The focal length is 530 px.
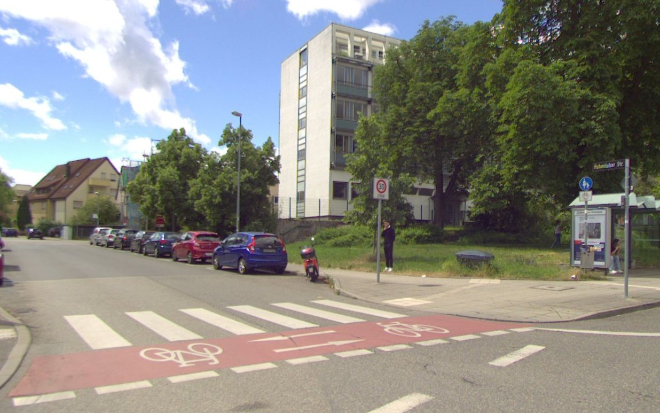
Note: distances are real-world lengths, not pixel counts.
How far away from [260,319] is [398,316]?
8.18 ft

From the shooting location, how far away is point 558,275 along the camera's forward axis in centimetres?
1572

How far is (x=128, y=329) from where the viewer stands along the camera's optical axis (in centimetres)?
831

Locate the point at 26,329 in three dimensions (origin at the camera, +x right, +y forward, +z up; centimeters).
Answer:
(-449, 806, -177)

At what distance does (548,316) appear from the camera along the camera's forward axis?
954 cm

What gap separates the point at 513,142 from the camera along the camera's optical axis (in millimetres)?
25505

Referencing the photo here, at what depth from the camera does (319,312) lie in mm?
10069

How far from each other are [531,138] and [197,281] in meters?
15.8

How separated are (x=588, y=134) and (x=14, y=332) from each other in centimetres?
2200

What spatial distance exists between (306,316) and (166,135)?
136 ft

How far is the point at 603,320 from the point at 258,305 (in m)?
6.68

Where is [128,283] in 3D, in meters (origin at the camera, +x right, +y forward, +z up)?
(-5.58, 15.04, -2.07)

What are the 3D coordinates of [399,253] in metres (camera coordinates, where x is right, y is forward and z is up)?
(3.14, 23.75, -2.05)

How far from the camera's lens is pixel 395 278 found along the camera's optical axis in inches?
626

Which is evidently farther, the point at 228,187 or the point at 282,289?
the point at 228,187

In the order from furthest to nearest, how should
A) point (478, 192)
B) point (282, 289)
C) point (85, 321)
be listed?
point (478, 192)
point (282, 289)
point (85, 321)

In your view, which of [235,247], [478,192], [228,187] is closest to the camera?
[235,247]

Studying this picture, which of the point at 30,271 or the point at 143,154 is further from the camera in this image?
the point at 143,154

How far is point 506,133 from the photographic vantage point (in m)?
25.8

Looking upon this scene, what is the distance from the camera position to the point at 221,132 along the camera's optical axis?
4354cm

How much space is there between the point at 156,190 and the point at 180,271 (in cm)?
2604

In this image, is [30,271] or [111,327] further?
[30,271]

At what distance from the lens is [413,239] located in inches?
1287
